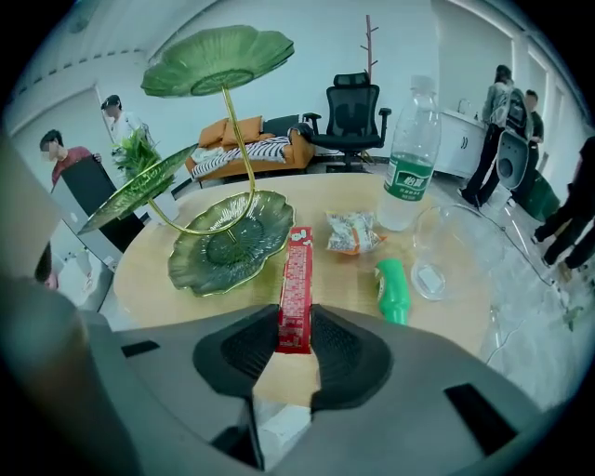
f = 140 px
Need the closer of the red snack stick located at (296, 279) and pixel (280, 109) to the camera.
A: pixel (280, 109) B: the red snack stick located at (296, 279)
B: the red snack stick located at (296, 279)
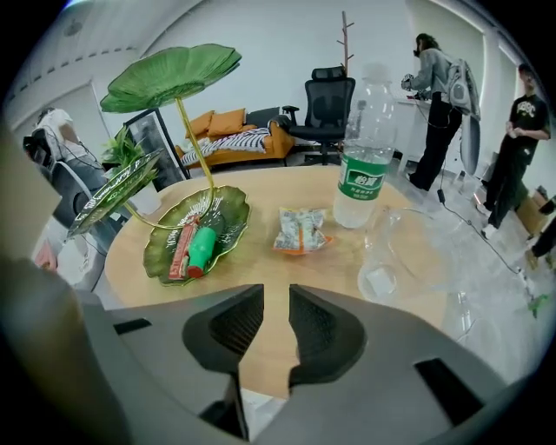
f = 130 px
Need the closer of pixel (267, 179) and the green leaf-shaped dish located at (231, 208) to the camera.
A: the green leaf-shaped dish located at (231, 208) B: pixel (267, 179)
A: the green leaf-shaped dish located at (231, 208)
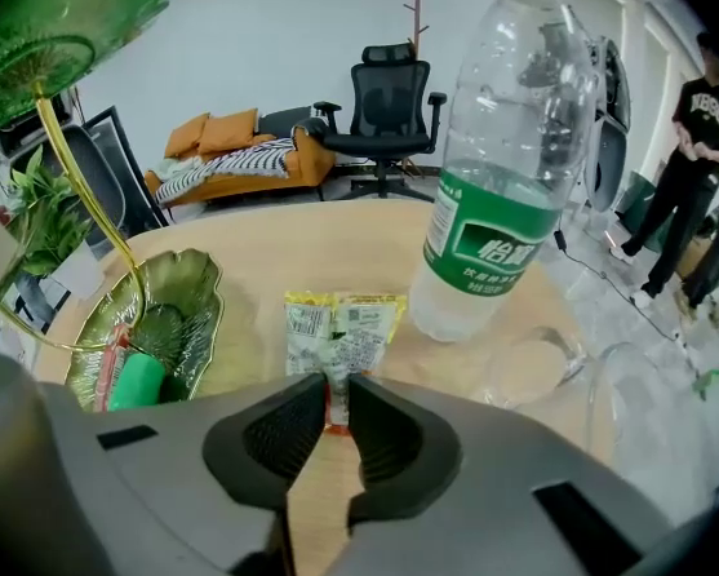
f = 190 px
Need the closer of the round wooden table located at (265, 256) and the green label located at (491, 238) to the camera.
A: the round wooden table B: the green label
B: the green label
